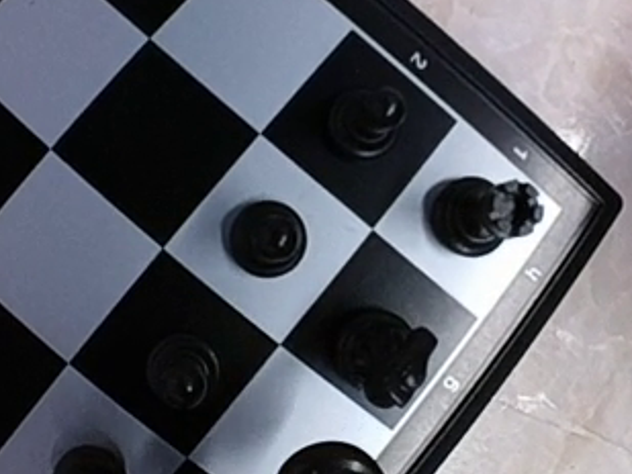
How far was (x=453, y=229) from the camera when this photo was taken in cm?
15.1

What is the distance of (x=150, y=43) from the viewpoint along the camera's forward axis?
14.8cm

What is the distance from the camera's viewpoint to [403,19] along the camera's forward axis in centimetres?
15.8

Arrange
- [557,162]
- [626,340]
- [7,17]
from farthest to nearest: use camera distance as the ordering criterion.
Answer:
1. [626,340]
2. [557,162]
3. [7,17]

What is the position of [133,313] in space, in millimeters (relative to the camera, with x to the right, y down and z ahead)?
(-38, 16, 146)

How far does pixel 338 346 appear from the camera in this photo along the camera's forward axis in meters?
0.151

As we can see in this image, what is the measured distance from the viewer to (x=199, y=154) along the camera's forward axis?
0.149m

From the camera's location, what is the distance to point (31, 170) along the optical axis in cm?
14.3

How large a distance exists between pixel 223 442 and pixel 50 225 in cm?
5.8

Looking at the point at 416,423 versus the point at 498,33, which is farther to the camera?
the point at 498,33

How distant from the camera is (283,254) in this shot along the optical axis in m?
0.147

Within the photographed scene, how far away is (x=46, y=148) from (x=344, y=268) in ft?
0.223

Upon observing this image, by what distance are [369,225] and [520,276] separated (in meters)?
0.038

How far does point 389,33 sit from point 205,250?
63 millimetres

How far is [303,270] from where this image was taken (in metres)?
0.152

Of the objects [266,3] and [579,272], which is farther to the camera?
[579,272]

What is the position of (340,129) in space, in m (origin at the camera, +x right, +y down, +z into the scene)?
(0.005, -0.022, 0.150)

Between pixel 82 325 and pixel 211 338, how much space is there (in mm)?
27

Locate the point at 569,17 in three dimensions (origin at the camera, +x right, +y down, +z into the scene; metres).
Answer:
(0.069, -0.059, 0.183)

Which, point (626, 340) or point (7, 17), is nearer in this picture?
point (7, 17)

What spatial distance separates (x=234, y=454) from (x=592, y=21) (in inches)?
5.72

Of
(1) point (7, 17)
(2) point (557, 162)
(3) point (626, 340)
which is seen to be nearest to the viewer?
(1) point (7, 17)

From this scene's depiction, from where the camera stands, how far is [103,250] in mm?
145
